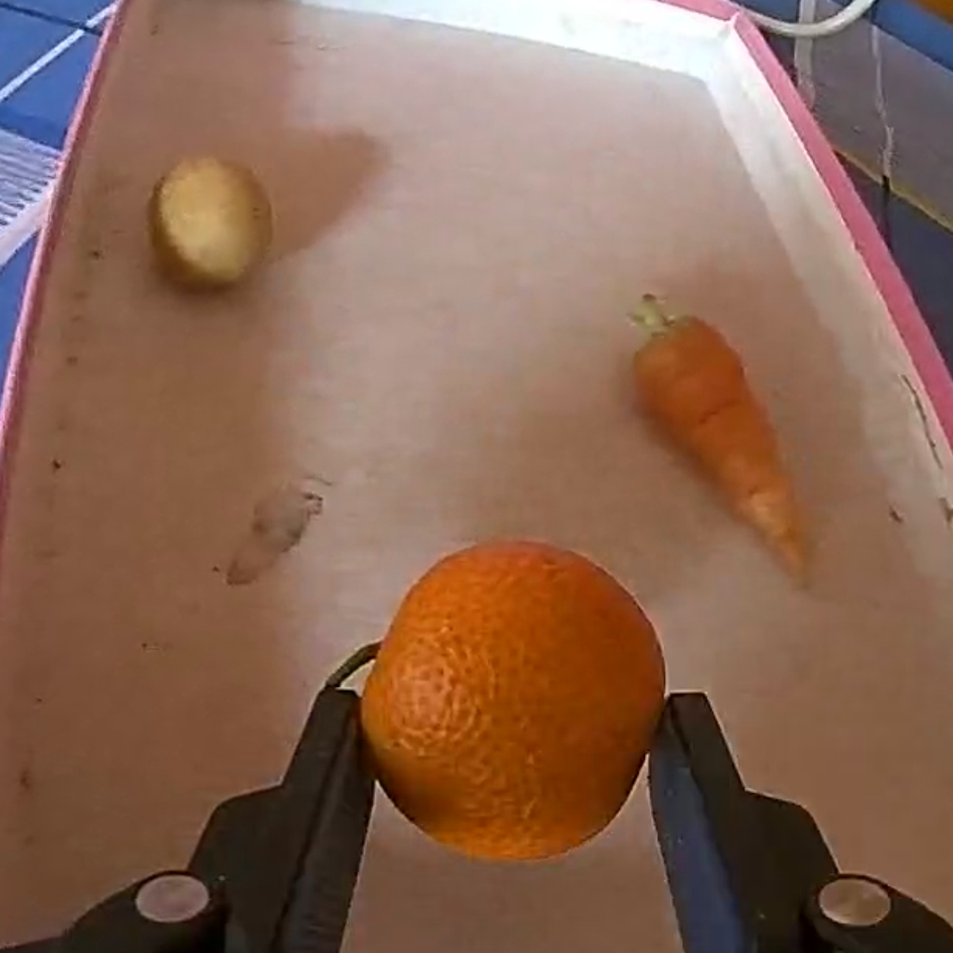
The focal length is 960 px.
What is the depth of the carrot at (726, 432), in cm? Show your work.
True span ≈ 2.0 cm
Endpoints: (680, 456), (768, 412)
Apparent span = sqrt((768 - 680)^2 + (456 - 412)^2) = 98 px
Depth = focal length * true span / apparent span = 960 * 2.0 / 98 = 19.6 cm
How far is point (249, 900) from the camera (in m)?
0.07
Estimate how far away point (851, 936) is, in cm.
6.7
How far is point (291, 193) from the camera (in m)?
0.21
